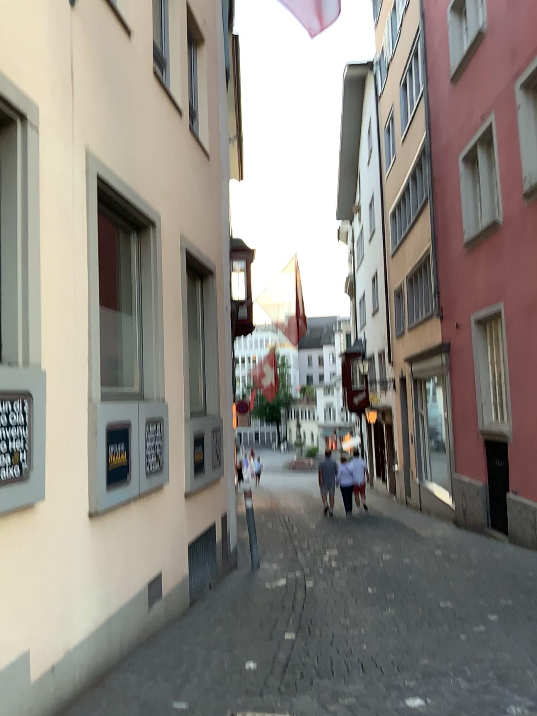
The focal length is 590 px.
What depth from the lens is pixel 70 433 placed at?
357 centimetres

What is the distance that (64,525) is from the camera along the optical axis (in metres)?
3.49

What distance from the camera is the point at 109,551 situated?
13.4 feet

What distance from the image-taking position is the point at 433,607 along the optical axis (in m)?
4.82

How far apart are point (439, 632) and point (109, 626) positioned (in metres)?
2.36

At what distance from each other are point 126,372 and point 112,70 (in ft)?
7.76

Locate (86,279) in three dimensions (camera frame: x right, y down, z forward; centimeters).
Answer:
(-118, -46, 386)

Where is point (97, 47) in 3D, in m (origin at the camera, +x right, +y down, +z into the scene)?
(-1.24, -2.21, 4.33)

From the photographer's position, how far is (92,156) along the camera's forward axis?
13.4 feet

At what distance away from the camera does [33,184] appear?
10.8ft

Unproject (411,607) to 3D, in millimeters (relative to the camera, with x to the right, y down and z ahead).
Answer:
(1183, 2111, 4871)

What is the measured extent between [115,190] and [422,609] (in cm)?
411

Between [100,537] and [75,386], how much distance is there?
1.07 meters

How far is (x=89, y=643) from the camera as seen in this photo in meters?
3.76

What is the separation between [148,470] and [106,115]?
2.78 metres

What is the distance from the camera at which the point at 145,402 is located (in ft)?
16.3

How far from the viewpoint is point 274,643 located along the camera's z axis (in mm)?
4383
